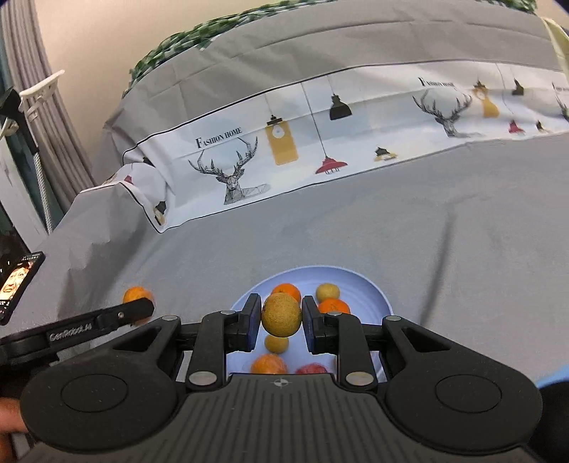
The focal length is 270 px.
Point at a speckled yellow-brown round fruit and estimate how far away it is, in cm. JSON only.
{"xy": [281, 317], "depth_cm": 12.5}
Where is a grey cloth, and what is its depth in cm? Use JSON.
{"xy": [66, 164], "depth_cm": 79.6}
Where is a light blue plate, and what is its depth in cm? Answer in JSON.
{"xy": [366, 301], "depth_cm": 29.5}
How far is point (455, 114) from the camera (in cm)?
55.3
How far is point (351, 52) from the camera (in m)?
0.54
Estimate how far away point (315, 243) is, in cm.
42.9
